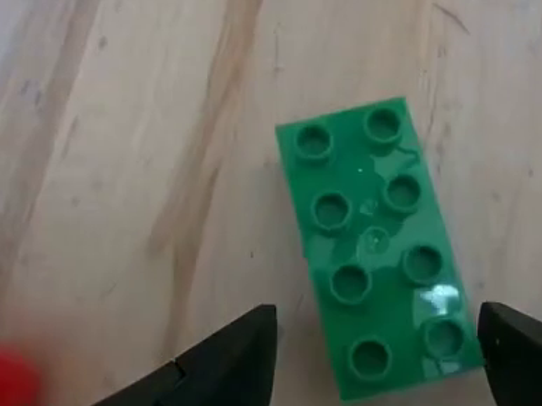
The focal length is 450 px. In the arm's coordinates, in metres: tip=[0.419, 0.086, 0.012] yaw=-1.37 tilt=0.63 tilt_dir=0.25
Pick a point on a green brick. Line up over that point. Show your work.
Green brick: at (401, 338)
Where the gripper would land: (376, 320)
Error right in the picture ≈ 0.005 m
Error up in the picture ≈ -0.005 m
Picture right, in the arm's axes = (cos(yaw), sin(yaw)) = (cos(-1.37), sin(-1.37)) = (0.199, -0.980)
Picture up, in the arm's axes = (-sin(yaw), cos(yaw)) = (0.980, 0.199)
Move = error right × picture right + error up × picture up = 0.005 × (0.199, -0.980) + (-0.005) × (0.980, 0.199) = (-0.004, -0.006) m
Goal = tip + move = (0.419, 0.086) + (-0.004, -0.006) = (0.415, 0.080) m
Length of the move = √((-0.004)² + (-0.006)²) = 0.007 m
Lined up before the move (within 0.02 m)? 0.007 < 0.02, so yes
